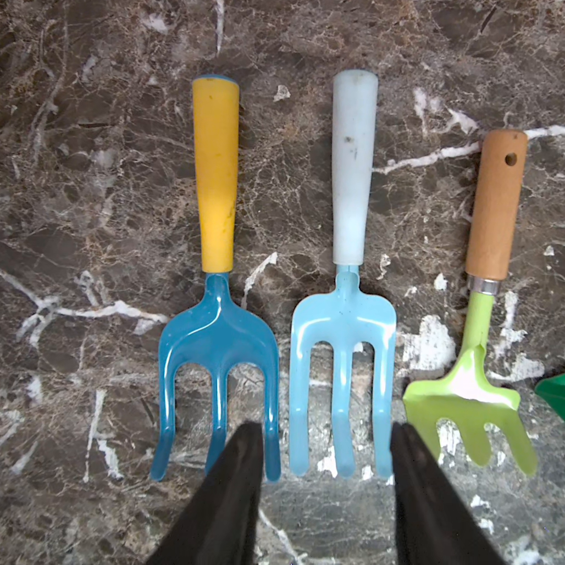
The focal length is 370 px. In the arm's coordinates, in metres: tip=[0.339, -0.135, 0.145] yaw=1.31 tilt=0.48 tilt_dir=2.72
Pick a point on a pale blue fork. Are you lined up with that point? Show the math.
Pale blue fork: pixel (343, 349)
Where the gripper would land: (308, 326)
Gap right in the image ≈ 0.021 m
Gap up in the image ≈ -0.014 m
Image right, in the arm's axes = (cos(yaw), sin(yaw)) = (cos(1.31), sin(1.31)) = (0.258, 0.966)
Image up, in the arm's axes = (-sin(yaw), cos(yaw)) = (-0.966, 0.258)
Move = gap right · image right + gap up · image up = 0.021 · (0.258, 0.966) + (-0.014) · (-0.966, 0.258) = (0.019, 0.017) m
New position = tip + move = (0.339, -0.135) + (0.019, 0.017) = (0.358, -0.118) m
Distance to move = √(0.019² + 0.017²) = 0.025 m
Lined up (within 0.02 m)? 0.025 ≥ 0.02, so no
